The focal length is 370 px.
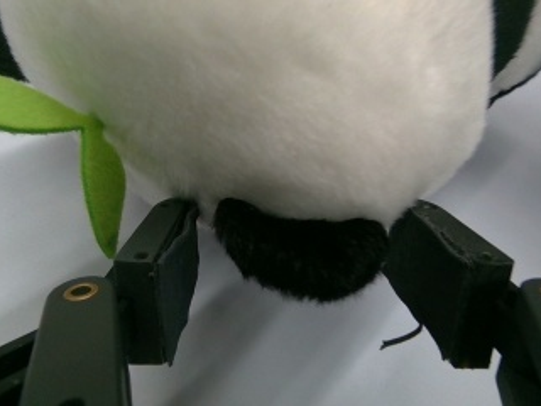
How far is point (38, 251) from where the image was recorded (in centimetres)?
12.2

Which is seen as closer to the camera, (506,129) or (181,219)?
(181,219)

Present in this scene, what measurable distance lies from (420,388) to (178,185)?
10.7 cm

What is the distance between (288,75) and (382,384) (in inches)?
4.18

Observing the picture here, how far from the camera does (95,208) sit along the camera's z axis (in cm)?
8.2

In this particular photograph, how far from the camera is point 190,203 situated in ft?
0.305

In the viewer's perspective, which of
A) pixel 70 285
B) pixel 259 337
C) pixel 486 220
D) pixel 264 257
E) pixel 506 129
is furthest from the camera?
pixel 506 129

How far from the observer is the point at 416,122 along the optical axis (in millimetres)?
83

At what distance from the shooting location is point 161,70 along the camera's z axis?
79 millimetres

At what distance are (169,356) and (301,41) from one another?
0.223 feet

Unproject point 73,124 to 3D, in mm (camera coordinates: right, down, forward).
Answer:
(-41, -16, 75)

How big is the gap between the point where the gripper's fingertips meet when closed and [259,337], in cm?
4.1

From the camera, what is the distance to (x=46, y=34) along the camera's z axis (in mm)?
83

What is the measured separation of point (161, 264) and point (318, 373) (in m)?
0.080

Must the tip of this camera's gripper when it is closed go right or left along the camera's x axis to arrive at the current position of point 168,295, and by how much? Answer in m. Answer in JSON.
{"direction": "left", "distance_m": 0.027}

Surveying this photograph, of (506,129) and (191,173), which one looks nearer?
(191,173)

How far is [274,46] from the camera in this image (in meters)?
0.074

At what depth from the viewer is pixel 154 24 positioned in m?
0.074

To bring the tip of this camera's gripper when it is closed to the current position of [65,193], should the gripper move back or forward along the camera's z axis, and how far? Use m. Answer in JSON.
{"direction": "forward", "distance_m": 0.023}

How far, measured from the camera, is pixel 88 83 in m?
0.086

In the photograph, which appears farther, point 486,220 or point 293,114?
point 486,220

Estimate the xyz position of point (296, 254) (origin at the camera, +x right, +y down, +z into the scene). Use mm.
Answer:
(6, 12, 86)

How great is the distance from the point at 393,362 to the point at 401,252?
5.9cm

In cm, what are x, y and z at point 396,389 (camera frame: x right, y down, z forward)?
(4.3, 6.3, 12.5)

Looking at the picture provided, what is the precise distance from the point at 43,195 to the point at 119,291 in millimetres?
90

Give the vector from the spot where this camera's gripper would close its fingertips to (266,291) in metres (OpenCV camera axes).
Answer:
(-0.009, 0.025, 0.021)

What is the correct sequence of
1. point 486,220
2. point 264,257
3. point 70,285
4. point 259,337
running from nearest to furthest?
point 70,285, point 264,257, point 259,337, point 486,220
